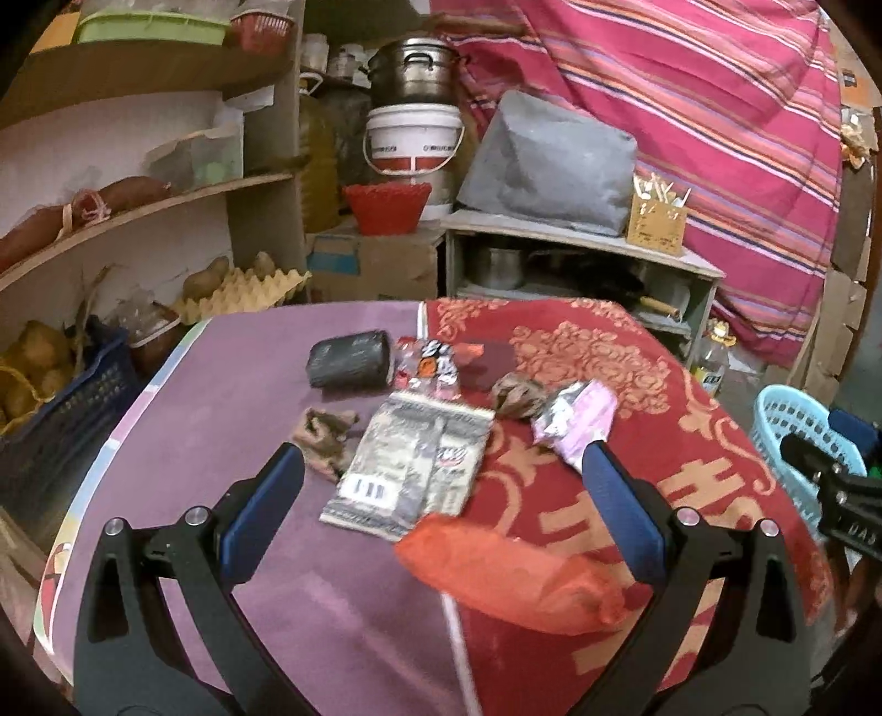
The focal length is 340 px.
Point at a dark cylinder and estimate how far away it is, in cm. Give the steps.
Pixel: (350, 367)
Edge pixels: (347, 334), (351, 392)
Size in pixels = √((351 - 347)² + (392 - 334)²) = 58 px
Actual size ≈ 5.7 cm
Depth = focal length × actual size / size in pixels = 340 × 5.7 / 58 = 33.4 cm
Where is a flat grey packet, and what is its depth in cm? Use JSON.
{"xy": [414, 468], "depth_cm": 22.9}
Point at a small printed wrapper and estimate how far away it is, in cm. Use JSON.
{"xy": [433, 367], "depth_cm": 28.7}
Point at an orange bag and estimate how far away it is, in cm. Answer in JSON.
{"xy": [513, 573], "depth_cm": 17.4}
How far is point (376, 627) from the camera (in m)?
0.147
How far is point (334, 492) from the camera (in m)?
0.234
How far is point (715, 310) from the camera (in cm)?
104.6
